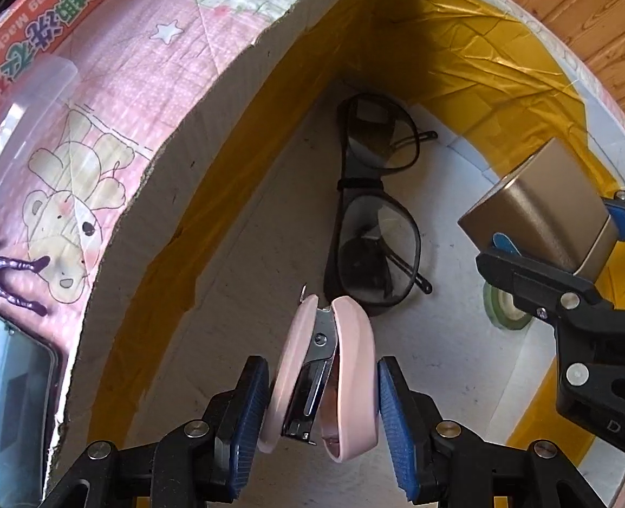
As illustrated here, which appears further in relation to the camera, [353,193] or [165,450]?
[353,193]

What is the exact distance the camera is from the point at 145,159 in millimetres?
185

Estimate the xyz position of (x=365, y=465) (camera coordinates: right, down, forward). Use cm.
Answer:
(3.3, 13.2, 17.8)

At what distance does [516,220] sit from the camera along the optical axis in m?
0.102

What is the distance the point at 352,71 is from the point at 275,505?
28.2 centimetres

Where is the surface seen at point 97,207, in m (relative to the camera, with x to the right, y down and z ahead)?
(-0.133, -0.031, 0.176)

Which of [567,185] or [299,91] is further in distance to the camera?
[299,91]

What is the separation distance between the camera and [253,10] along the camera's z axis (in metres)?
0.217

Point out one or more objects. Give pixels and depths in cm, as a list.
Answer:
- pink stapler (325, 375): 10.4 cm
- yellow-taped box (271, 50): 9.0 cm

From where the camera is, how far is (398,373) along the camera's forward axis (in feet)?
0.333

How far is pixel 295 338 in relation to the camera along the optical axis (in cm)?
10.8

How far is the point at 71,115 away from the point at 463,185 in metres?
0.288

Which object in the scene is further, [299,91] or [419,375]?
[419,375]

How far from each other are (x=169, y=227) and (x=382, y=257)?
0.129 metres

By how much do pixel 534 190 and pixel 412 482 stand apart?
10.0 cm

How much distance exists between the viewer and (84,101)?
18.3 cm

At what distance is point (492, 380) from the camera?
0.661 feet

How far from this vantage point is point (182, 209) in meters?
0.099
